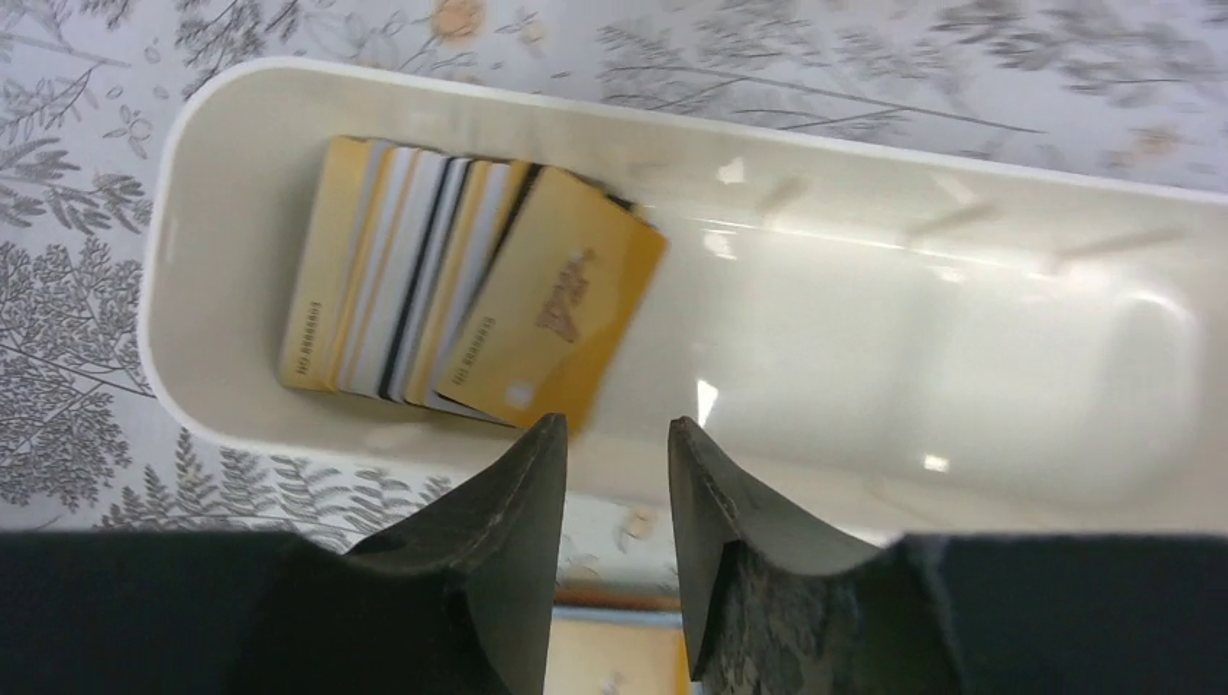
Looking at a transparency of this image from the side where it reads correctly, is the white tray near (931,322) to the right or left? right
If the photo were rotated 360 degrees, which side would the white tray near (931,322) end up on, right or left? right
